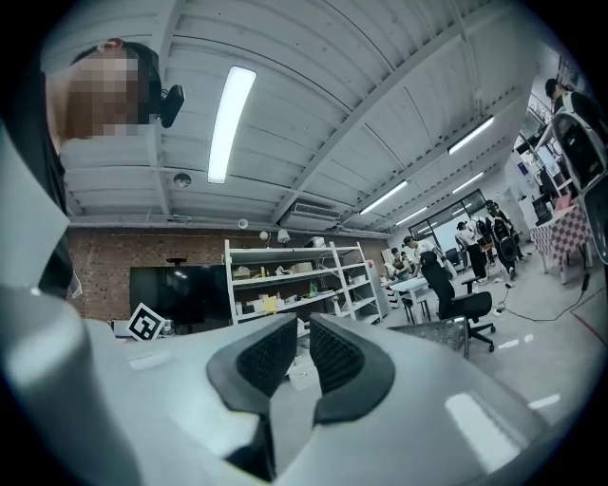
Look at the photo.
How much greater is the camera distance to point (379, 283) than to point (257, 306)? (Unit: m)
1.84 m

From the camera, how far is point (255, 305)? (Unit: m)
1.60 m

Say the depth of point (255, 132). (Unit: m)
1.36 m

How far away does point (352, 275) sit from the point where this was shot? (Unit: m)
3.58 m

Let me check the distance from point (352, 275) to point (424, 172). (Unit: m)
3.15 m

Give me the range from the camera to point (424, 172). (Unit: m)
2.59 m

